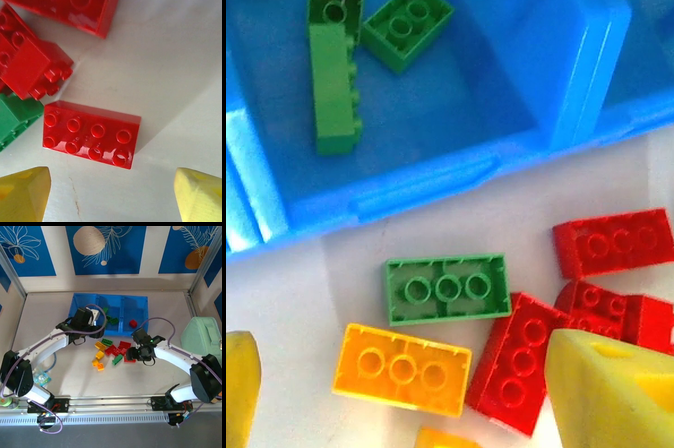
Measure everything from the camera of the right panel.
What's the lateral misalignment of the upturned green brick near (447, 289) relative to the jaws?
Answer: Right: 25 mm
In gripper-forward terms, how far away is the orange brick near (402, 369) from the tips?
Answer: 88 mm
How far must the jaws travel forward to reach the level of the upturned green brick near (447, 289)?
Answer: 119 mm
